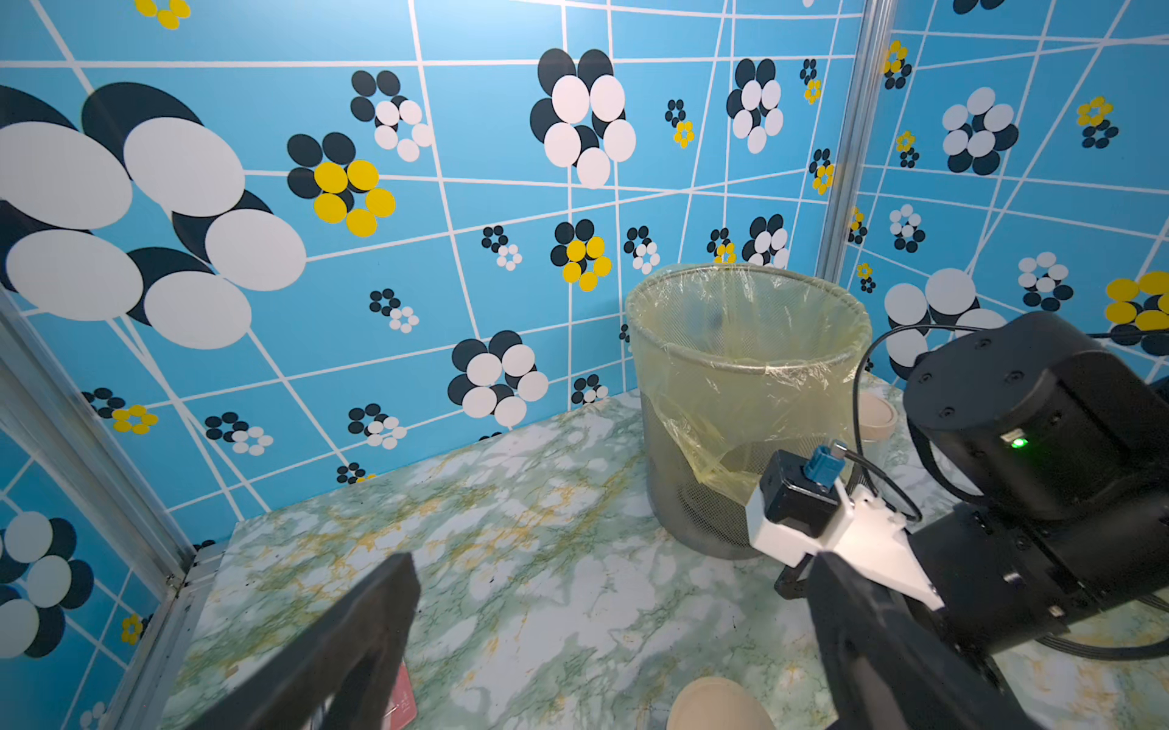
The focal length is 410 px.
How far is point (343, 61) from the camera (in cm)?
45.8
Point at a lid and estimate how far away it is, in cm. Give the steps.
Position in the image: (712, 703)
Endpoints: (673, 703), (760, 703)
Size in pixels = 760 - 673 = 87 px
Actual size: about 6.4 cm
Depth = focal length * actual size / size in pixels = 410 * 6.4 / 87 = 30.2 cm
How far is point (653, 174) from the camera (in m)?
0.67
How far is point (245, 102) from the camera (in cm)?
44.3
